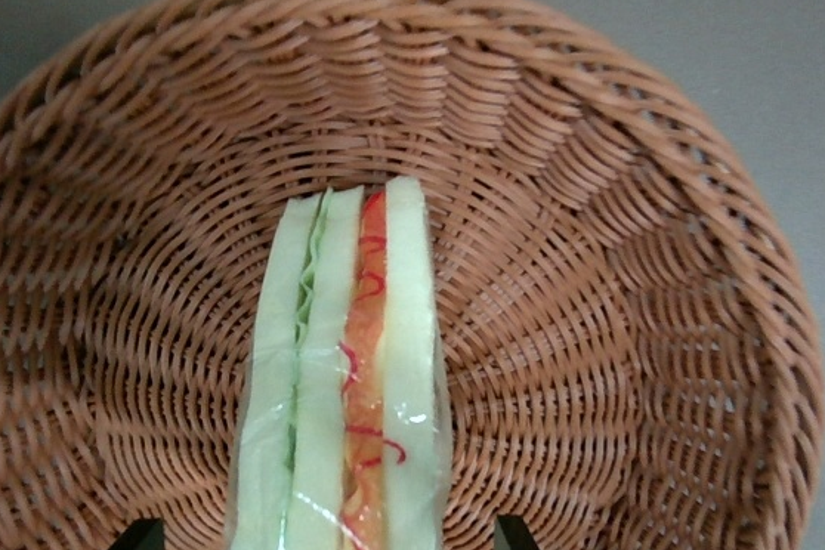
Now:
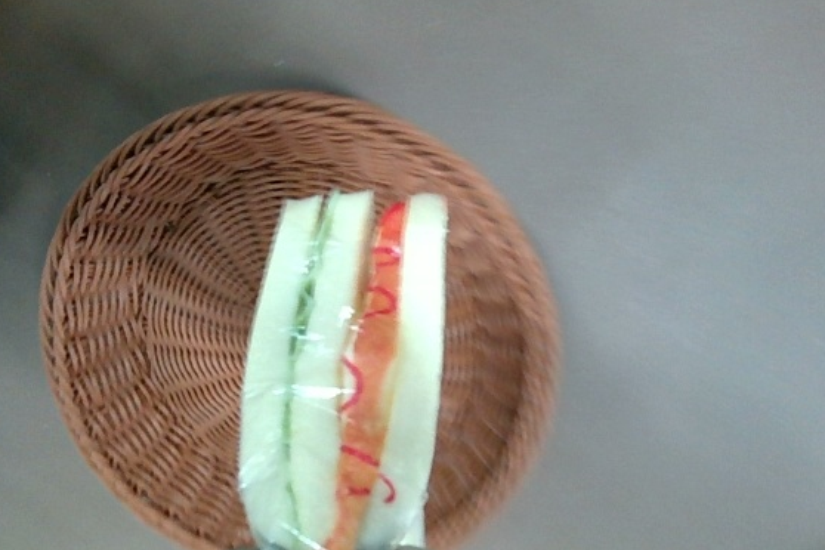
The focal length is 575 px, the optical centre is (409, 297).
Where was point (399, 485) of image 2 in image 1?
moved
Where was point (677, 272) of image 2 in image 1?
out of view
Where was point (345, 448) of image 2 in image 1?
moved
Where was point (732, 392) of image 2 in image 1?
out of view
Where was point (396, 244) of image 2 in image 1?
moved
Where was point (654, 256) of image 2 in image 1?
out of view
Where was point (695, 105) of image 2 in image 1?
out of view
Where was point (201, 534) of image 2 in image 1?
out of view
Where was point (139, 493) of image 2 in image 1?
out of view
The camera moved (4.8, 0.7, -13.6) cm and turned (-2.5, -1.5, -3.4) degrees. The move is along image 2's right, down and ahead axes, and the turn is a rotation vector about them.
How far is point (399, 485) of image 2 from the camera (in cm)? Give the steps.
Match in image 1: it moved, so can't triangulate
Depth: about 12.1 cm
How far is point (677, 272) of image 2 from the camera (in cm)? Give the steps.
Match in image 1: out of view, so can't triangulate
Depth: about 34.5 cm
